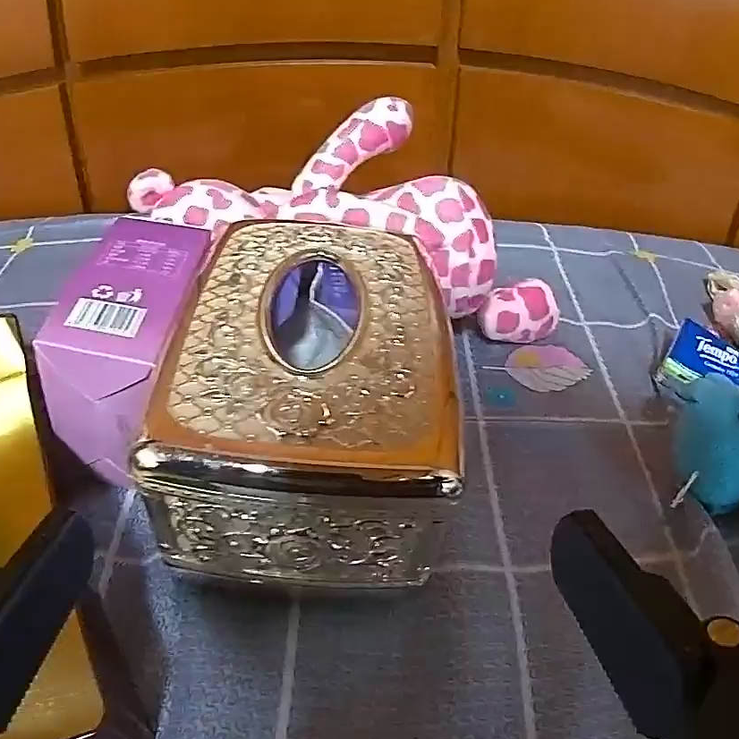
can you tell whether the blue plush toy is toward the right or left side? right
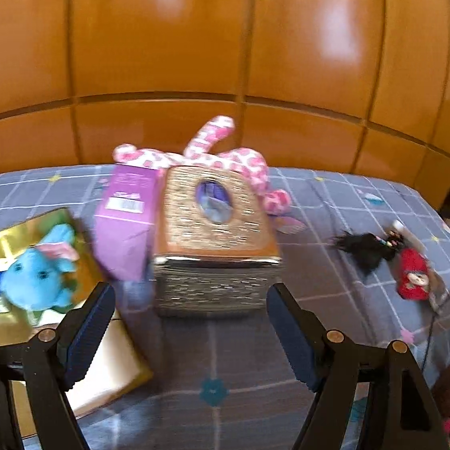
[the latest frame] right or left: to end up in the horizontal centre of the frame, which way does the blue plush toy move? right
